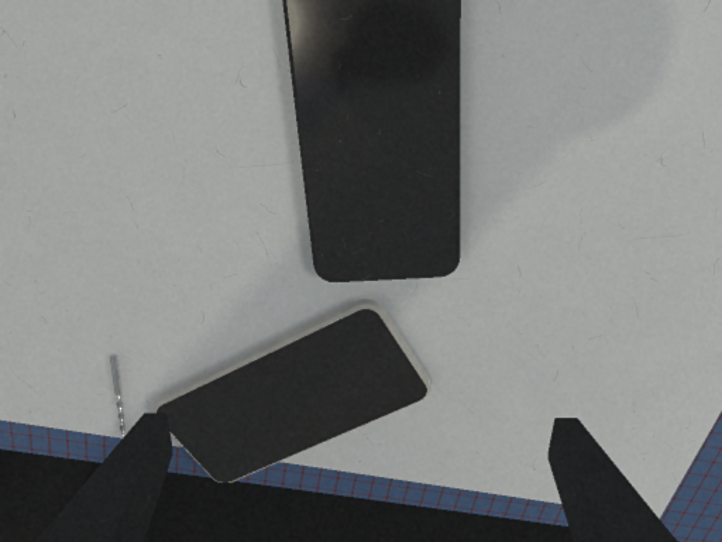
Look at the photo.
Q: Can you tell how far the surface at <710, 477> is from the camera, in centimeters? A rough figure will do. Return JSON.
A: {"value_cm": 40}
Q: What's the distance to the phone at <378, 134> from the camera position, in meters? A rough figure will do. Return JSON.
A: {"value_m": 0.30}
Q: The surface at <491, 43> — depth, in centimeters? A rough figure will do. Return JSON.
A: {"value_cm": 28}
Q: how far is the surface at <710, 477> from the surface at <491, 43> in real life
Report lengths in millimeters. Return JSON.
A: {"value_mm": 297}
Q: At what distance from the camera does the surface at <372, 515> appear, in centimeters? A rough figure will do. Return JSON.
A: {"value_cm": 75}
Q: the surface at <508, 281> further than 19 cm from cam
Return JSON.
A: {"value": true}
